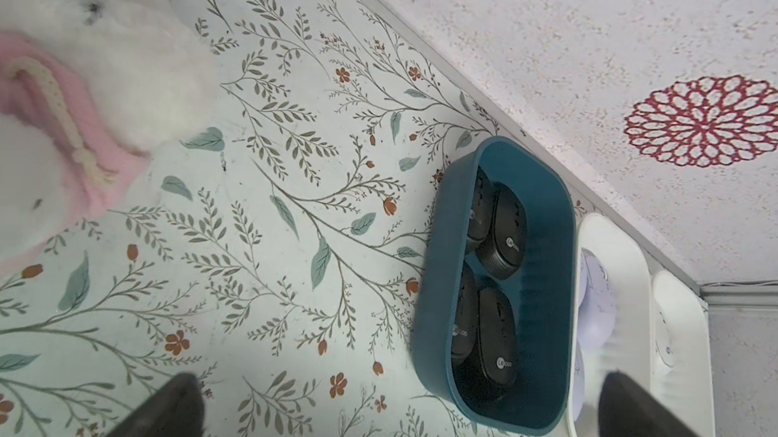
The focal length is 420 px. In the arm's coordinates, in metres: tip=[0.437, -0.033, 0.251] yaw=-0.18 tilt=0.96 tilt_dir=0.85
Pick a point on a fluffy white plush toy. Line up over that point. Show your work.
Fluffy white plush toy: at (20, 153)
Where the gripper would land: (191, 332)
Error right in the picture ≈ -0.088 m
Error up in the picture ≈ 0.062 m
Picture right, in the arm's axes = (cos(yaw), sin(yaw)) = (cos(-0.18), sin(-0.18)) = (0.984, -0.179)
Picture up, in the arm's axes = (-sin(yaw), cos(yaw)) = (0.179, 0.984)
Move = error right * picture right + error up * picture up = -0.088 * (0.984, -0.179) + 0.062 * (0.179, 0.984) = (-0.075, 0.077) m
Target = tip + move = (0.437, -0.033) + (-0.075, 0.077) = (0.362, 0.044) m
Distance to move = sqrt((-0.075)^2 + 0.077^2) = 0.107 m
Lined up already (within 0.02 m)? 0.107 >= 0.02, so no
